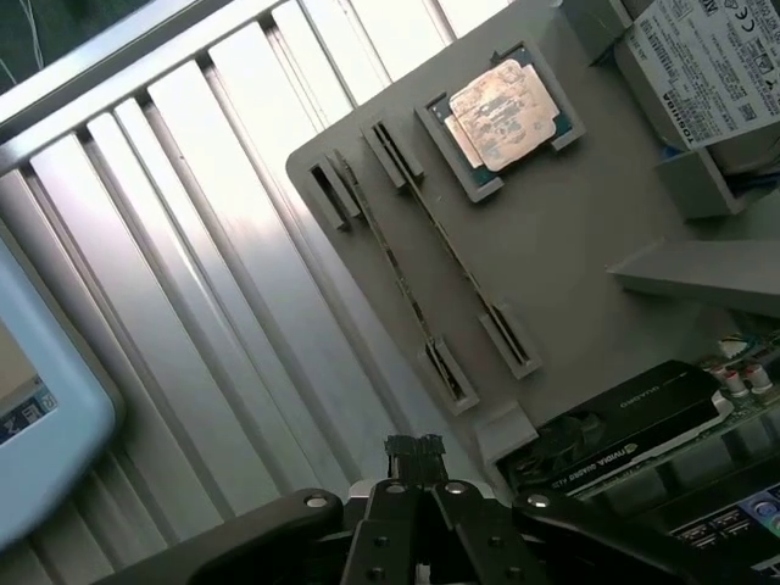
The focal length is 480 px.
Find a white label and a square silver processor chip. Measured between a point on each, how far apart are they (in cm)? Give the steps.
White label: at (708, 54), depth ≈ 17.6 cm
Square silver processor chip: at (505, 110), depth ≈ 23.1 cm
Offset in the image plane ≈ 6.2 cm
Depth offset = 23.1 − 17.6 = 5.5 cm
Total distance = √(offset in the image plane² + depth offset²) = √(6.2² + 5.5²) = 8.3 cm
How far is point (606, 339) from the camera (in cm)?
25.3
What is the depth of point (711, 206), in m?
0.219
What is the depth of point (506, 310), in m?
0.236
